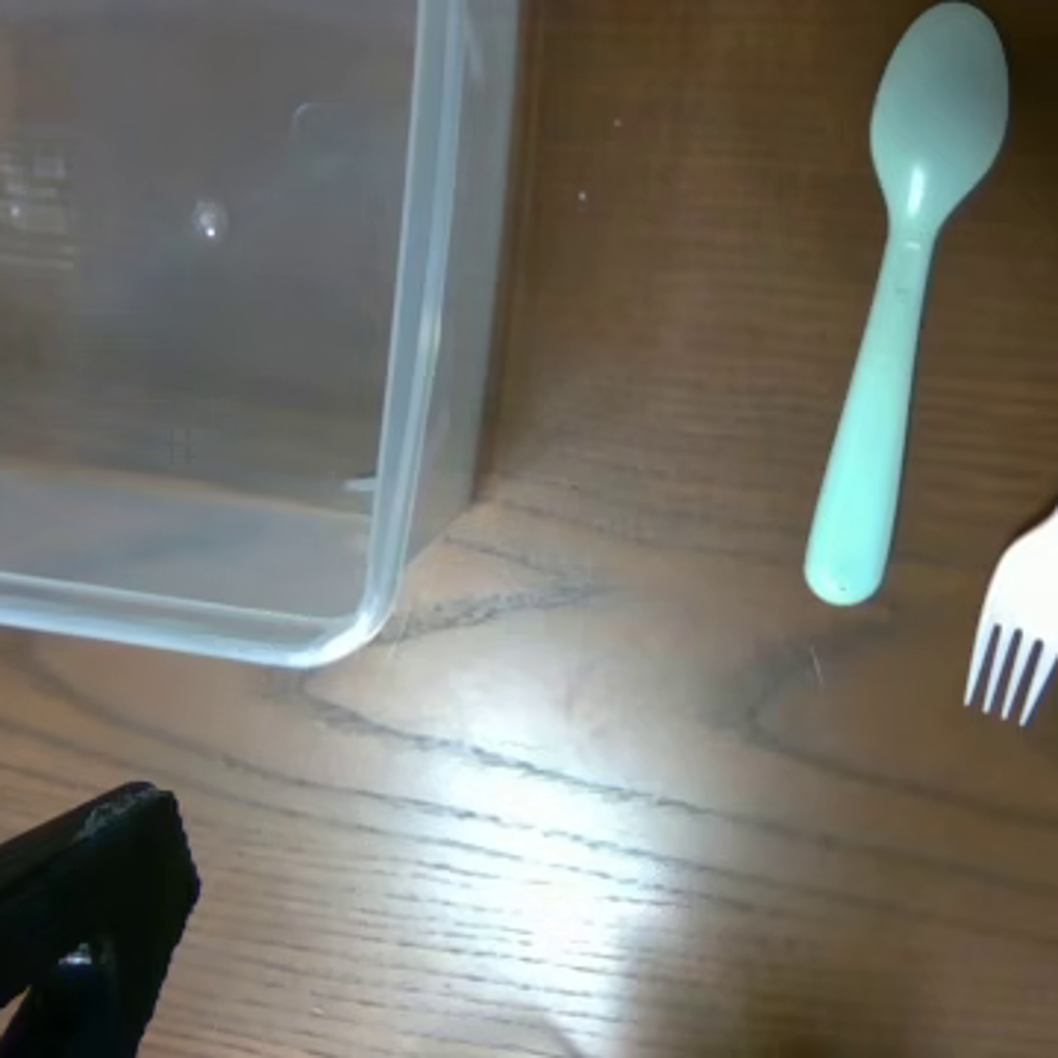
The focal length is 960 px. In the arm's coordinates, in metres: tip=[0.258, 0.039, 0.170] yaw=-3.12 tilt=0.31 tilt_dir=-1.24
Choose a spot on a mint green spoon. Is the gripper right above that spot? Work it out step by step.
Mint green spoon: at (941, 107)
Going straight down, the gripper lands at: (692, 560)
Gap right in the picture ≈ 0.062 m
Gap up in the picture ≈ 0.120 m
Picture right, in the arm's axes = (cos(yaw), sin(yaw)) = (cos(-3.12), sin(-3.12)) = (-1.000, -0.022)
Picture up, in the arm's axes = (-sin(yaw), cos(yaw)) = (0.022, -1.000)
Move = gap right * picture right + gap up * picture up = 0.062 * (-1.000, -0.022) + 0.120 * (0.022, -1.000) = (-0.059, -0.121) m
New position = tip + move = (0.258, 0.039) + (-0.059, -0.121) = (0.199, -0.082) m
Length of the move = sqrt((-0.059)^2 + (-0.121)^2) = 0.135 m
Lined up (within 0.02 m)? 0.135 >= 0.02, so no
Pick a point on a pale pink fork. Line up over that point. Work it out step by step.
Pale pink fork: at (1038, 583)
Going straight down, the gripper lands at: (692, 560)
Gap right in the picture ≈ 0.095 m
Gap up in the picture ≈ -0.003 m
Picture right, in the arm's axes = (cos(yaw), sin(yaw)) = (cos(-3.12), sin(-3.12)) = (-1.000, -0.022)
Picture up, in the arm's axes = (-sin(yaw), cos(yaw)) = (0.022, -1.000)
Move = gap right * picture right + gap up * picture up = 0.095 * (-1.000, -0.022) + (-0.003) * (0.022, -1.000) = (-0.095, 0.001) m
New position = tip + move = (0.258, 0.039) + (-0.095, 0.001) = (0.163, 0.040) m
Length of the move = sqrt((-0.095)^2 + 0.001^2) = 0.095 m
Lined up already (within 0.02 m)? 0.095 >= 0.02, so no
